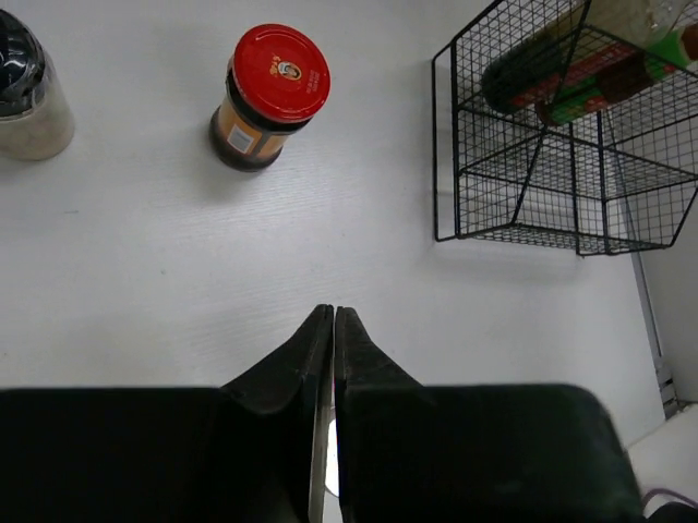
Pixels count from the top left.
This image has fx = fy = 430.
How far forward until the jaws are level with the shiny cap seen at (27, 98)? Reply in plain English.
0.152 m from the fingertips.
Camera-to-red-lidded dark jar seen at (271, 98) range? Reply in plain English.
Close to 0.273 m.
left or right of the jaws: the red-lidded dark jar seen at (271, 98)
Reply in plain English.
Left, judging by the image.
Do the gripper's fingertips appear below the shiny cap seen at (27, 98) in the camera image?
Yes.
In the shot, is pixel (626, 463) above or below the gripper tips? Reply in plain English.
In the shot, pixel (626, 463) is below the gripper tips.
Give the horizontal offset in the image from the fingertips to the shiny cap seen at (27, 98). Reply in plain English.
Probably 0.184 m left.
